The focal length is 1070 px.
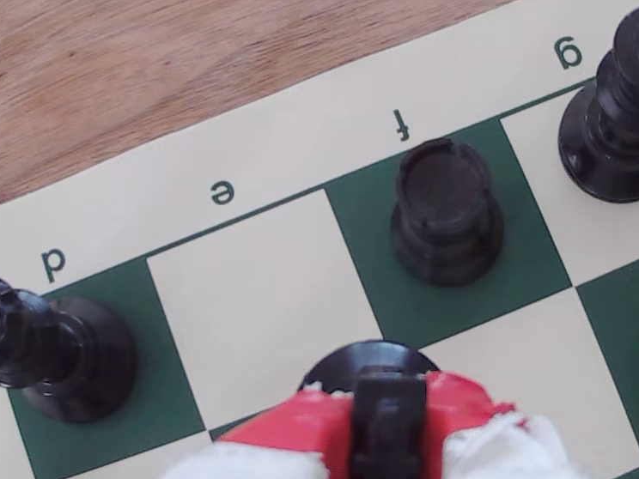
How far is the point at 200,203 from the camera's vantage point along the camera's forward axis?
0.691 ft

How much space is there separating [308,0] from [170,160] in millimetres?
44

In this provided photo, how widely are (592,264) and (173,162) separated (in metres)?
0.085

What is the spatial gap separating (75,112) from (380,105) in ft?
0.211

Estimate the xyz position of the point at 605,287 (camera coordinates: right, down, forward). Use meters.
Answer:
(0.055, 0.009, 0.197)

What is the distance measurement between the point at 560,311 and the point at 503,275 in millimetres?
13

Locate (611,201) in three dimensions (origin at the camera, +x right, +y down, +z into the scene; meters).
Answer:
(0.057, -0.007, 0.201)

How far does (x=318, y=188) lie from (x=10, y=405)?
7.7cm

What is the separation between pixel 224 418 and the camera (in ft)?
0.660

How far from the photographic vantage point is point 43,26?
225mm

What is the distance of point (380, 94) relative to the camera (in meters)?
0.211

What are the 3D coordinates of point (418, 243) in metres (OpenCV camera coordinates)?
(0.018, 0.001, 0.188)

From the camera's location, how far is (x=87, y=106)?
219 mm

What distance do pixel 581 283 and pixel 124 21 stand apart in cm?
11.0

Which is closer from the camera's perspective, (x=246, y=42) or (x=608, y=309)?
(x=608, y=309)

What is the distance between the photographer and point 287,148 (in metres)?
0.211

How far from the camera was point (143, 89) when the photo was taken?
0.219 m

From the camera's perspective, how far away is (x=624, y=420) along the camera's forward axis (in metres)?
0.191

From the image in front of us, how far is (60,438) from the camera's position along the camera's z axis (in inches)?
8.02
